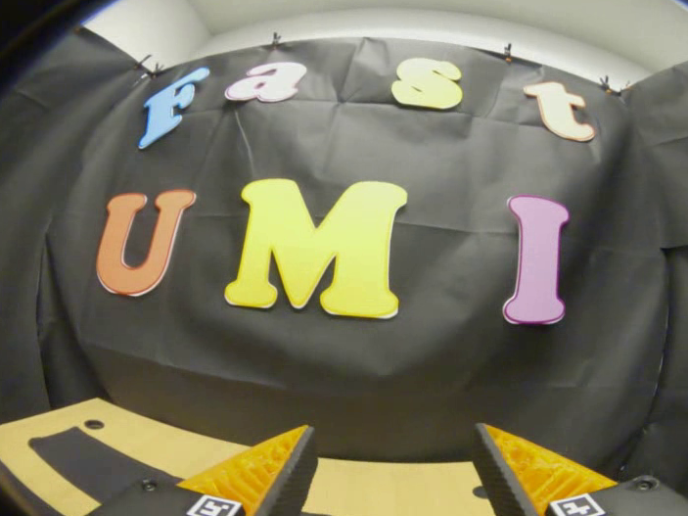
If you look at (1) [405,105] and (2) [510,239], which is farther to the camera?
(1) [405,105]

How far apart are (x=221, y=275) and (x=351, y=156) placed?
15.82 inches

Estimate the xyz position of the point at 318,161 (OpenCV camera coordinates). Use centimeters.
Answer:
(-6.2, -24.6, 67.4)

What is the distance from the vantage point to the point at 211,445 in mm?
531

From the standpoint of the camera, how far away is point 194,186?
2.294 feet

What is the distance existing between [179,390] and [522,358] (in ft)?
2.512

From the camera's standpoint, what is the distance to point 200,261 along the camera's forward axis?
643mm

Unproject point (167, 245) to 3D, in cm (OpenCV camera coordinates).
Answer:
(-42.2, -4.9, 66.8)

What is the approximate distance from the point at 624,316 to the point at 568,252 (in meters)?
0.259

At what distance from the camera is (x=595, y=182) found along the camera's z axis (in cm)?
61.0

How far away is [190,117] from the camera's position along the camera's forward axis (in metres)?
0.757

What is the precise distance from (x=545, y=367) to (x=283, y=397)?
575 mm

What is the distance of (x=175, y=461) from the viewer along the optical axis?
0.429 meters

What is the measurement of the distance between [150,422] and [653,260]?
4.647ft

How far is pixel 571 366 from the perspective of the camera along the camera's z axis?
538 mm

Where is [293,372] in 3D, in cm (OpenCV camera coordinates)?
(-10.6, 24.9, 57.3)

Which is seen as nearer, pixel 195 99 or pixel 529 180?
pixel 529 180

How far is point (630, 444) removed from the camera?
1.468ft

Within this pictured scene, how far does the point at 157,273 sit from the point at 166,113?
23.14 inches

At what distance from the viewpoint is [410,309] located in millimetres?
580

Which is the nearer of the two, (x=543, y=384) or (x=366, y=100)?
(x=543, y=384)
